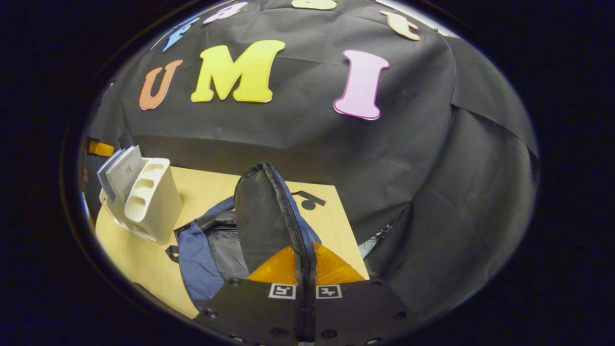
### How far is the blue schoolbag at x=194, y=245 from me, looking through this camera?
0.321 metres

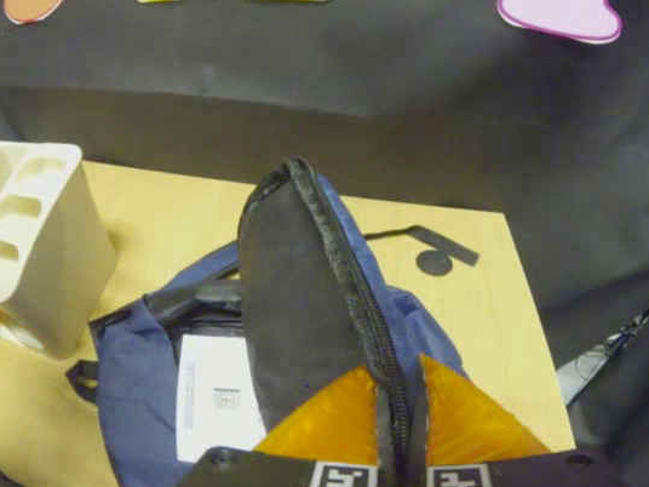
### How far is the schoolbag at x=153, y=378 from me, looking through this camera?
0.378 metres

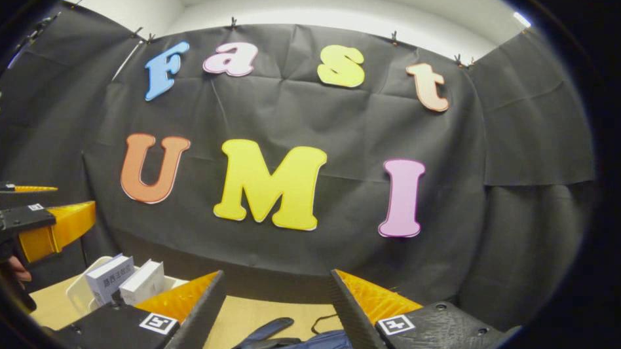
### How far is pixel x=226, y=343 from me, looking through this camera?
0.380 metres

